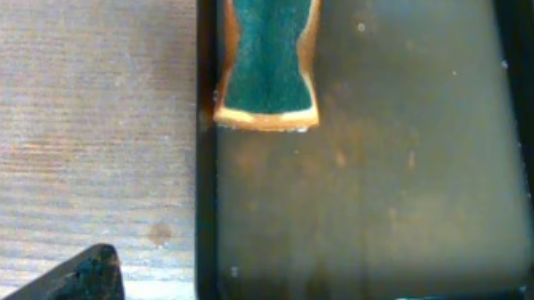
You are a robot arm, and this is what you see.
### right shift needed to reach the green-faced sponge at pixel (267, 102)? (Y/N)
N.

### Looking down the gripper's axis, how far ahead of the tips is the green-faced sponge at pixel (267, 102)?
About 16.1 cm.

